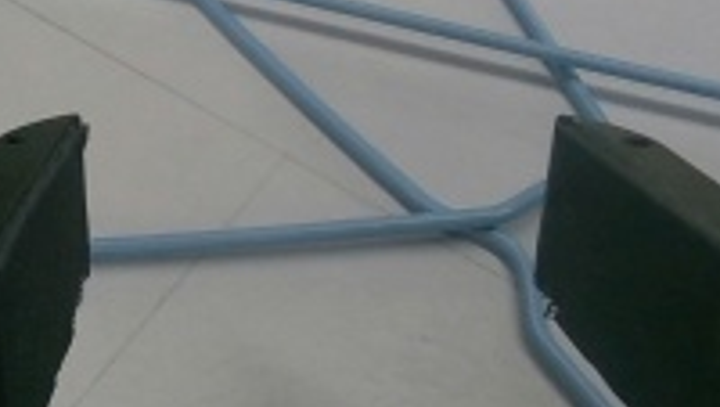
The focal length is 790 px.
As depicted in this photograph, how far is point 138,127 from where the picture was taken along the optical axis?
198 millimetres

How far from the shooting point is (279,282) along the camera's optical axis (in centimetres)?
17.9

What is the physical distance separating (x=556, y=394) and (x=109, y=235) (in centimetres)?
10.4

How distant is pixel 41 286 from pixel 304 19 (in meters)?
0.155

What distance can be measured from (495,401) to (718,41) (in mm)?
118

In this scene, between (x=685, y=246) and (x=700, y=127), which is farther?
(x=700, y=127)

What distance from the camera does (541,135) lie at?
0.201 metres

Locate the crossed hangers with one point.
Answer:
(347,5)

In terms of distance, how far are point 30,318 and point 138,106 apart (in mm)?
135

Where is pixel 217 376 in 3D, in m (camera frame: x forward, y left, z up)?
(0.167, 0.031, -0.036)

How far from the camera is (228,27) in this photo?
0.216m

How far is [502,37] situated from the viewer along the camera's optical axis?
213mm

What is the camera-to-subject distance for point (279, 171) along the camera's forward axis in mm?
193

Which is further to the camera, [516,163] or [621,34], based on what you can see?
[621,34]

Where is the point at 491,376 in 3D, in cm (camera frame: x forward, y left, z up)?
(17.0, -2.6, -3.5)

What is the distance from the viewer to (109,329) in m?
0.171

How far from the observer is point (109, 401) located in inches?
6.43

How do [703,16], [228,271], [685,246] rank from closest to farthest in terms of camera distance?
[685,246] < [228,271] < [703,16]
